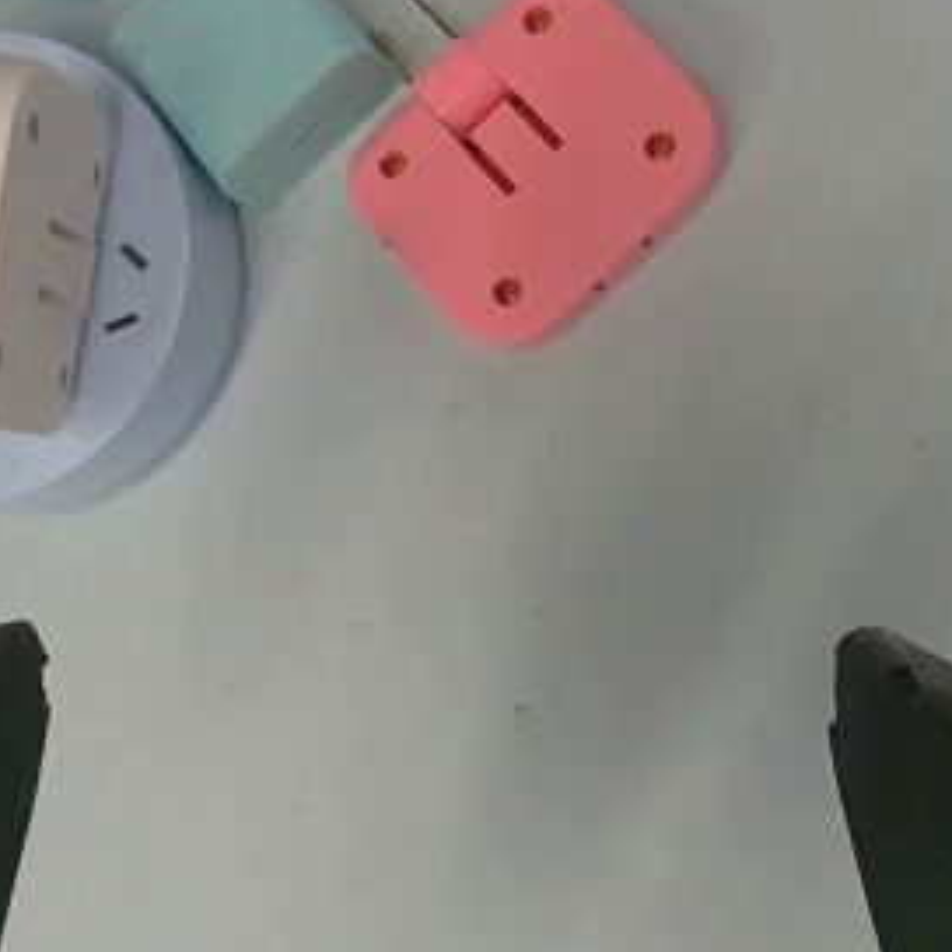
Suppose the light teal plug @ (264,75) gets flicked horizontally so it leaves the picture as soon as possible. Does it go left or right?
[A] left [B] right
A
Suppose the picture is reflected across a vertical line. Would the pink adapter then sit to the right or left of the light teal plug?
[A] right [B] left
B
